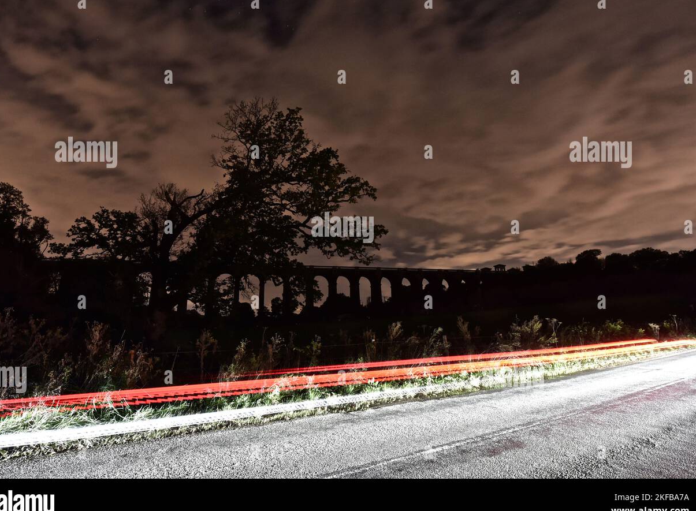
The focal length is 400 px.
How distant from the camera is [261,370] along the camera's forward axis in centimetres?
841

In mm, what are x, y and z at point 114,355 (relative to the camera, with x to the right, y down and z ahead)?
(-4197, 1800, 7077)

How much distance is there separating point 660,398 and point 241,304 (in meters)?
14.2

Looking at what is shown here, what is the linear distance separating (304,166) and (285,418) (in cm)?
1297

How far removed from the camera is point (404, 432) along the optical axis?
16.9ft

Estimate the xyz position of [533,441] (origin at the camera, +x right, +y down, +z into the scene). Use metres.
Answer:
(2.21, 2.21, 4.77)

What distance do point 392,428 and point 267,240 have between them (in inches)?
495

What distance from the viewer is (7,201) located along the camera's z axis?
1819 cm

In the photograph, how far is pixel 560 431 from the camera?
519 cm

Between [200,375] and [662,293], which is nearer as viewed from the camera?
[200,375]

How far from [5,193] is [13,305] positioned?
784 centimetres

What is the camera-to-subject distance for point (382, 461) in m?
4.06

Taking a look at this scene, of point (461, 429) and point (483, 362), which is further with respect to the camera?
point (483, 362)

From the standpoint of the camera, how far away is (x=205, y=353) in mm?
9208

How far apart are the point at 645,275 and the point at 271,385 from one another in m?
67.0

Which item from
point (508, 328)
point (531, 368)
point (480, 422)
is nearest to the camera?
point (480, 422)

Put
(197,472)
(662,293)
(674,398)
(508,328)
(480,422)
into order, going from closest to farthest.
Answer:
(197,472) < (480,422) < (674,398) < (508,328) < (662,293)

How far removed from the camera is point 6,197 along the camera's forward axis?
715 inches

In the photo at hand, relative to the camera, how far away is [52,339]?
7.94 metres

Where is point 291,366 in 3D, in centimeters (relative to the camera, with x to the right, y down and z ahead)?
(-139, 272, 974)

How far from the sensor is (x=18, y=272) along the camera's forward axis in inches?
552

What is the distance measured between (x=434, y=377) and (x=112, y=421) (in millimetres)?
6443
